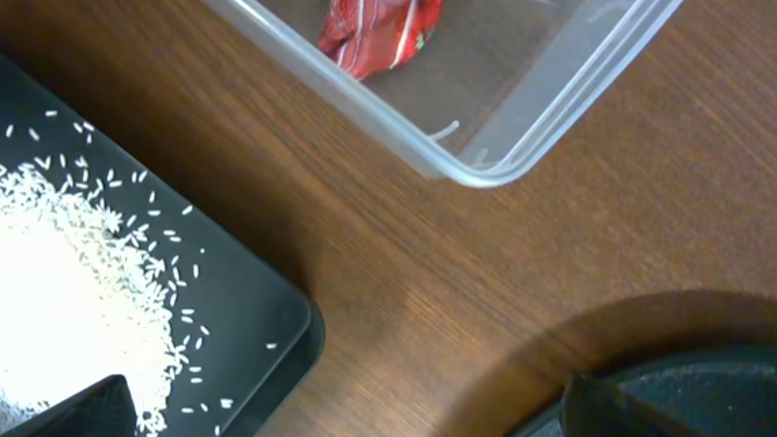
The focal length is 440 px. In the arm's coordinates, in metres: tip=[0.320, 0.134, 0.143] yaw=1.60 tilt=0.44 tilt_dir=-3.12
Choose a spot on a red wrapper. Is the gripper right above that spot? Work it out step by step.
Red wrapper: at (378, 29)
Going straight down, the gripper lands at: (348, 296)
Error right in the image ≈ 0.013 m
Error up in the image ≈ 0.136 m
Image right, in the arm's axes = (cos(yaw), sin(yaw)) = (cos(1.60), sin(1.60)) = (-0.029, 1.000)
Image up, in the arm's axes = (-sin(yaw), cos(yaw)) = (-1.000, -0.029)
Move = error right × image right + error up × image up = 0.013 × (-0.029, 1.000) + 0.136 × (-1.000, -0.029) = (-0.136, 0.009) m
New position = tip + move = (0.320, 0.134) + (-0.136, 0.009) = (0.184, 0.143) m
Length of the move = √((-0.136)² + 0.009²) = 0.136 m
Lined up (within 0.02 m)? 0.136 ≥ 0.02, so no
